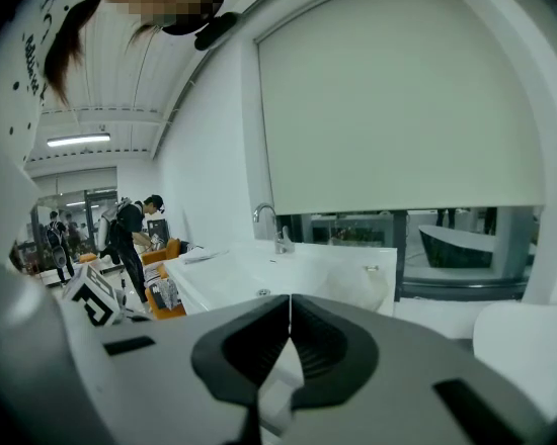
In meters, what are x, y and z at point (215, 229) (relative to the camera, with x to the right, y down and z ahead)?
(-0.568, 0.061, 1.331)

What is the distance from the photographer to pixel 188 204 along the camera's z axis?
170.7 centimetres

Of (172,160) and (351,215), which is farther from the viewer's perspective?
(172,160)

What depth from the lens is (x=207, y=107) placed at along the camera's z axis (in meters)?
1.15

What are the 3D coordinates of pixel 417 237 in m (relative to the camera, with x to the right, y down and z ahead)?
(1.317, 0.153, 1.117)

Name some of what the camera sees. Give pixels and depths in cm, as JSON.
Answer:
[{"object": "sink", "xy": [261, 275], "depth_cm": 76.4}]

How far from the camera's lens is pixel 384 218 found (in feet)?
3.71

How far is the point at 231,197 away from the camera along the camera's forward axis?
1070 millimetres

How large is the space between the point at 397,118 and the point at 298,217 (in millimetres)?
977

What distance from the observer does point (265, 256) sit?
2.549ft

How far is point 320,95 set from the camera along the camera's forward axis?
2.220 ft

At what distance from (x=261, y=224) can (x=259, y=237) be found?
0.09 meters

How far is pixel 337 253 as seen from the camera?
592 mm

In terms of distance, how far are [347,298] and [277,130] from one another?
1.00m

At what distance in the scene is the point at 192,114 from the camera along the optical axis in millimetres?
1378

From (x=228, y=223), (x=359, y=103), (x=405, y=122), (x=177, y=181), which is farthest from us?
(x=177, y=181)

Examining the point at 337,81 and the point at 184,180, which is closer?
the point at 337,81

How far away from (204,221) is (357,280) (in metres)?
1.49
